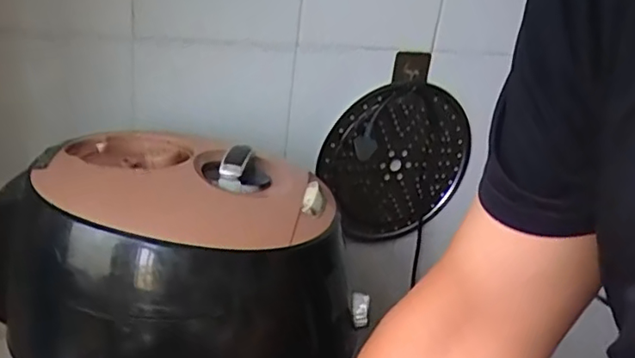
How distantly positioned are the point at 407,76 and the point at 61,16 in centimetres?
44.9

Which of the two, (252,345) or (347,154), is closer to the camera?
(252,345)

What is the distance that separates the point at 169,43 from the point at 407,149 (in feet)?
1.228

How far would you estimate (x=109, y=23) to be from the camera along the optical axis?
65.6 cm

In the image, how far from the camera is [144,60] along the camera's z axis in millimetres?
717

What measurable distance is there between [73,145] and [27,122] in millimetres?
269

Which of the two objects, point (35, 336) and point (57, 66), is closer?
point (35, 336)

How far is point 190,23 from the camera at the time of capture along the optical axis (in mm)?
695

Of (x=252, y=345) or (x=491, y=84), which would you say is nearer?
(x=252, y=345)

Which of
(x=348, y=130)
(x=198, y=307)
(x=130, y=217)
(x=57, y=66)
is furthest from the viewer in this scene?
(x=348, y=130)

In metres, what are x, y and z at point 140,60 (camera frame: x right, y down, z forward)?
(-0.214, -0.143, 0.716)

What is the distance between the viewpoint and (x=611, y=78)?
0.273m

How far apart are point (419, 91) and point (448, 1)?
127 mm

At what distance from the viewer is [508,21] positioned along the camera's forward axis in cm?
86.6

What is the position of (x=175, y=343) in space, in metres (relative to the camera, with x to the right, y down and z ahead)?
(-0.130, 0.151, 0.544)

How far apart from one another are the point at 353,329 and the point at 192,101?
0.408m

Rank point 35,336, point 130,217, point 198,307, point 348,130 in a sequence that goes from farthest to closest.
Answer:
point 348,130
point 35,336
point 198,307
point 130,217

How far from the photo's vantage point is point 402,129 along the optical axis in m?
0.861

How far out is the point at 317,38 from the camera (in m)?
0.775

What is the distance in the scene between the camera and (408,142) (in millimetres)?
875

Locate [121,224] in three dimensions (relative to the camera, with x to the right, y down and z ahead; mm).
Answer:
(-156, 36, 474)

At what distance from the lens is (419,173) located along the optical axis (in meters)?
0.908

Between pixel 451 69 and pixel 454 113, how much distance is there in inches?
2.68
